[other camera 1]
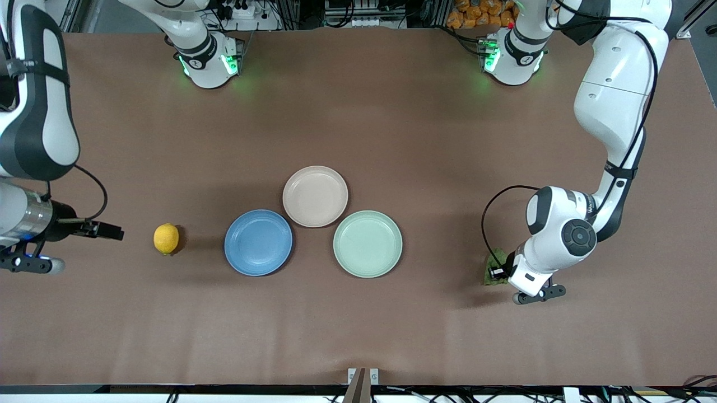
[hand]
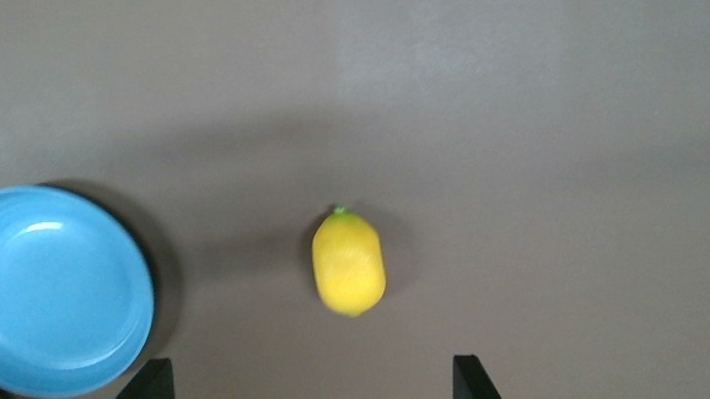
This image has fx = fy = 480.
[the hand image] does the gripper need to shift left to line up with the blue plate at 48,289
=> Yes
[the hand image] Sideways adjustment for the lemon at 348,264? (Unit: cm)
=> right by 1.5
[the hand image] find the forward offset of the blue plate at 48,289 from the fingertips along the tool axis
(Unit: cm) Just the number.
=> 27.0
